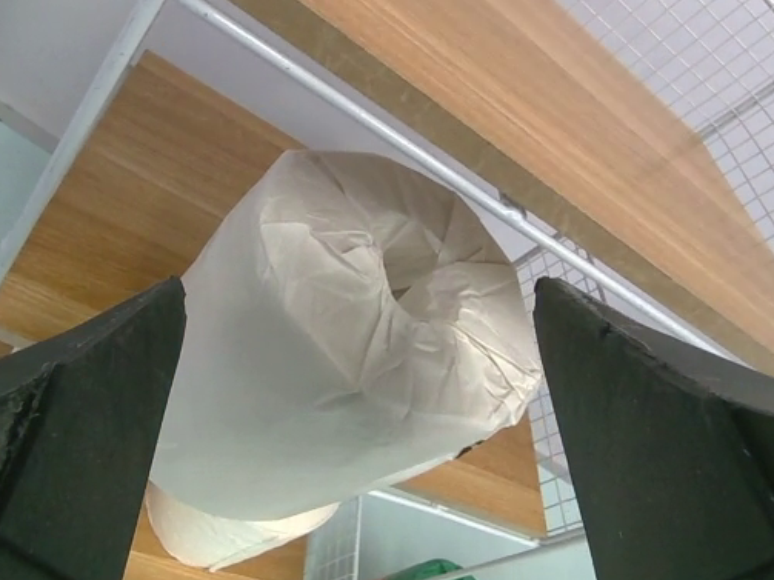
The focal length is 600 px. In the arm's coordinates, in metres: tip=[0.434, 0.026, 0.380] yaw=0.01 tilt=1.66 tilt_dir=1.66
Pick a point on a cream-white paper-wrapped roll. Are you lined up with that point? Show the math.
Cream-white paper-wrapped roll: pixel (343, 326)
Spot straight below the gripper: (331, 315)
Error right in the image ≈ 0.005 m
Error up in the image ≈ -0.002 m
Image right, in the arm's axes = (cos(yaw), sin(yaw)) = (cos(0.01), sin(0.01)) = (1.000, 0.010)
Image up, in the arm's axes = (-sin(yaw), cos(yaw)) = (-0.010, 1.000)
Move = error right × image right + error up × image up = 0.005 × (1.000, 0.010) + (-0.002) × (-0.010, 1.000) = (0.005, -0.002) m
Target = tip + move = (0.434, 0.026) + (0.005, -0.002) = (0.439, 0.024) m
Distance to move = √(0.005² + (-0.002)²) = 0.005 m
Lined up (within 0.02 m)? 0.005 < 0.02, so yes
